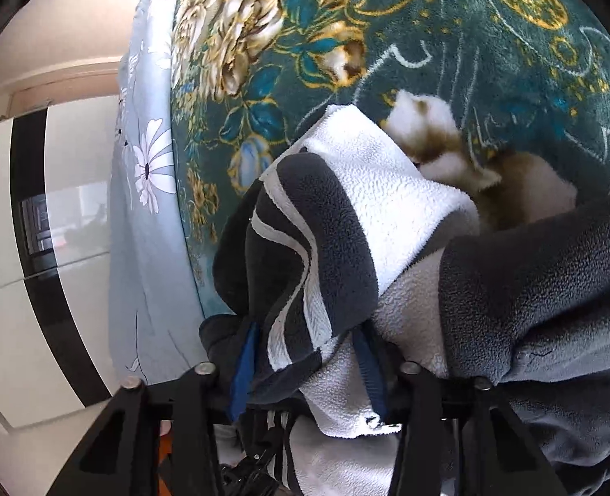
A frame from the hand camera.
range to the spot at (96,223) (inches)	45.1
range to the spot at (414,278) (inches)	3.7
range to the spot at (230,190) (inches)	11.1
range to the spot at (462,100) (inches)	3.9
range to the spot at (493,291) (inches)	2.6
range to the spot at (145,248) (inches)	22.3
